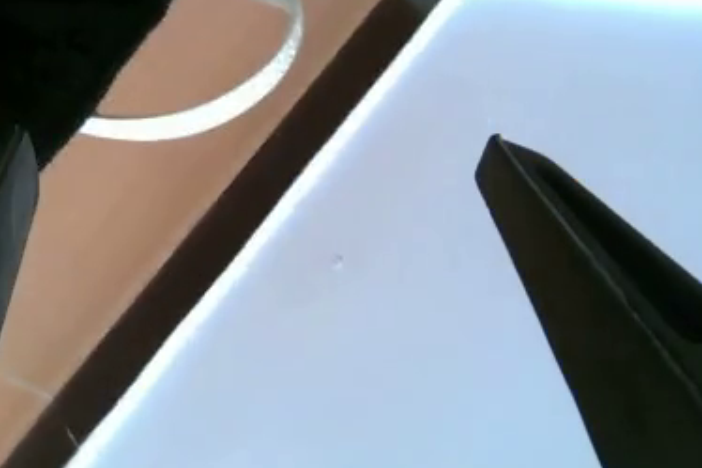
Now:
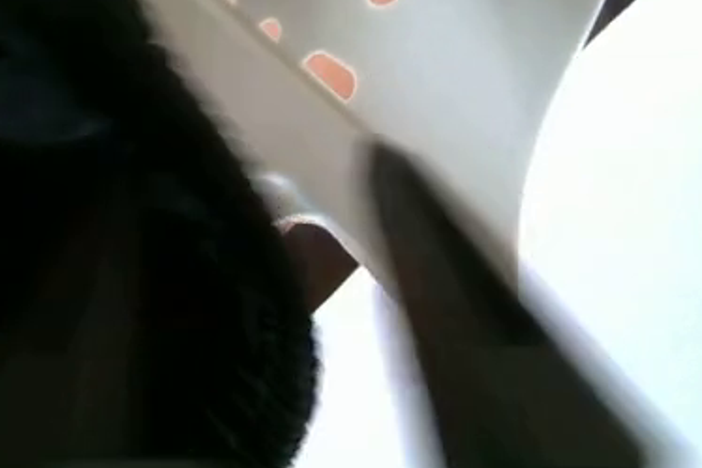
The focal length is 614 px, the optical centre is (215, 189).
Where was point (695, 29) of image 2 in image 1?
out of view
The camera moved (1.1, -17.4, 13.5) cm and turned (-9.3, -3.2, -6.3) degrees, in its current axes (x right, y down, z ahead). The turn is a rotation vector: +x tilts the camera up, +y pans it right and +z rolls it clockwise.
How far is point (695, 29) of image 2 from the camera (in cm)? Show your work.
Match in image 1: out of view, so can't triangulate
Depth by eye ≈ 55.4 cm
